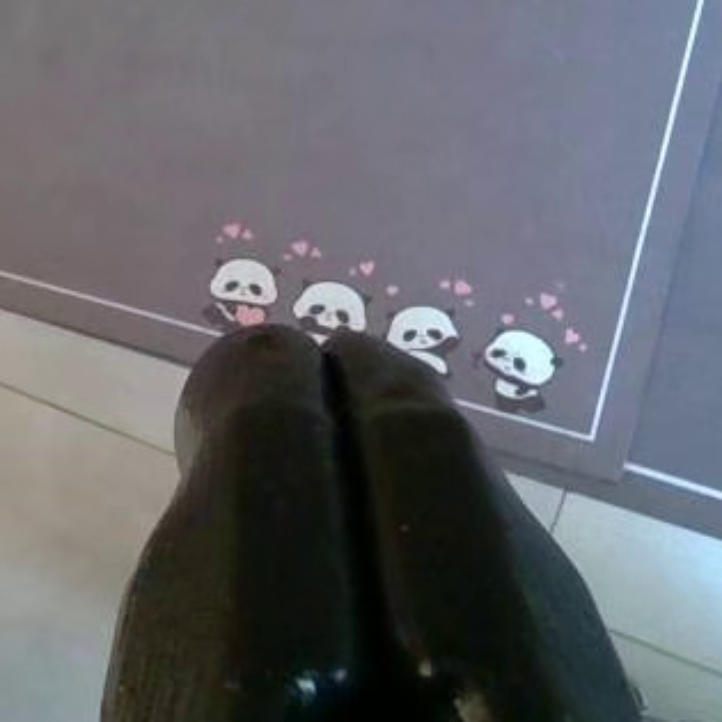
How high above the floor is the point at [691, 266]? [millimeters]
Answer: 0 mm.
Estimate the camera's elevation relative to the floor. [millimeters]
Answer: 650 mm.
